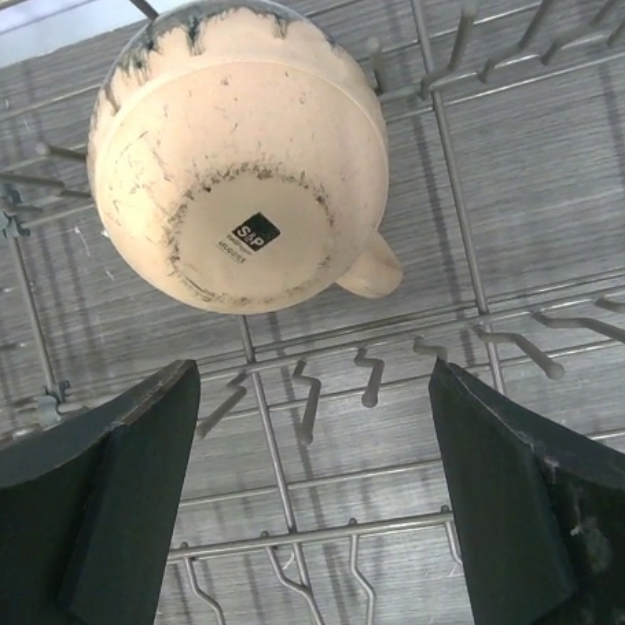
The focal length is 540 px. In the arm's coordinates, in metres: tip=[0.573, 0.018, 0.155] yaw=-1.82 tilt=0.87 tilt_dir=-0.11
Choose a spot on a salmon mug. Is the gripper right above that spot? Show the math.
Salmon mug: at (238, 157)
Going straight down, the gripper lands at: (360, 339)
Offset right in the image ≈ -0.019 m
Offset up in the image ≈ 0.059 m
Image right, in the arm's axes = (cos(yaw), sin(yaw)) = (cos(-1.82), sin(-1.82)) = (-0.247, -0.969)
Image up, in the arm's axes = (-sin(yaw), cos(yaw)) = (0.969, -0.247)
Move = offset right * image right + offset up * image up = -0.019 * (-0.247, -0.969) + 0.059 * (0.969, -0.247) = (0.062, 0.004) m
Goal = tip + move = (0.573, 0.018) + (0.062, 0.004) = (0.635, 0.022) m
Length of the move = sqrt(0.062^2 + 0.004^2) = 0.062 m
Lined up (within 0.02 m)? 0.062 >= 0.02, so no
